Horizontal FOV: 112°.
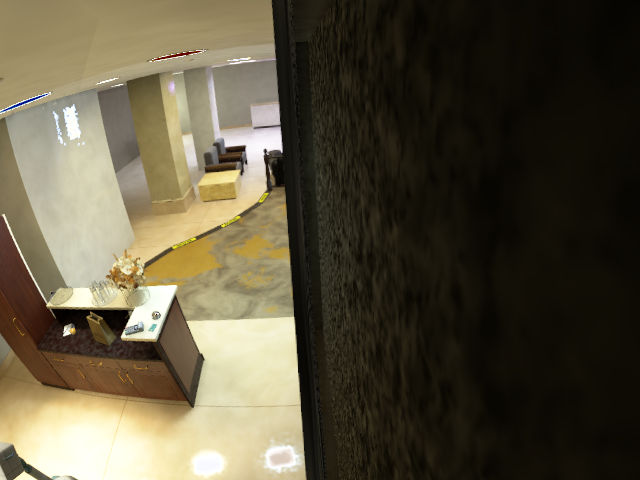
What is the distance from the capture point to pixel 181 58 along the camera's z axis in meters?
2.284

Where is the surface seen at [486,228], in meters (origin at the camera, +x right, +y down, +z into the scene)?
(0.093, -0.006, 0.166)

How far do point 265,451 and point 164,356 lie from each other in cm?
121.2

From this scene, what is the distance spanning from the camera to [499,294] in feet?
0.506

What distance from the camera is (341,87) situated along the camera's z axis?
0.689m

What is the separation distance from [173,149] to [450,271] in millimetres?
6822

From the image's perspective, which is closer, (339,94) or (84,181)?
(339,94)

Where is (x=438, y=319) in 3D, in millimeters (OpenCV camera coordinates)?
(95, 64, 244)

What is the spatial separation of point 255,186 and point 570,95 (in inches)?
308.98

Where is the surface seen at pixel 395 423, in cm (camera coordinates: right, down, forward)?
(10.3, 25.0, 38.9)

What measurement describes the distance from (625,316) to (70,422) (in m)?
4.161

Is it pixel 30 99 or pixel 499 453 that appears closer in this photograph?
pixel 499 453

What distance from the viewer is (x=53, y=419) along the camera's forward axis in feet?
7.873

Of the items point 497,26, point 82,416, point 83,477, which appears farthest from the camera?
point 82,416

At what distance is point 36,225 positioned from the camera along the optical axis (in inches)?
120.94

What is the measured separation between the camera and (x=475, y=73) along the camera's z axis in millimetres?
152

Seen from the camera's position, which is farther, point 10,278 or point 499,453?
point 10,278

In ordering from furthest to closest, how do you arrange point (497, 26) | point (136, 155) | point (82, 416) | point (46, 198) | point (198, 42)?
point (136, 155) > point (46, 198) > point (82, 416) > point (198, 42) > point (497, 26)

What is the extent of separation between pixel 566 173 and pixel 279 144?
1146.5 centimetres

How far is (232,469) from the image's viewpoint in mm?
2270

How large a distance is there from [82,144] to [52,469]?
446.2 cm

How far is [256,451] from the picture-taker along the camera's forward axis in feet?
7.993

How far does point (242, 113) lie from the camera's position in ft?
45.731
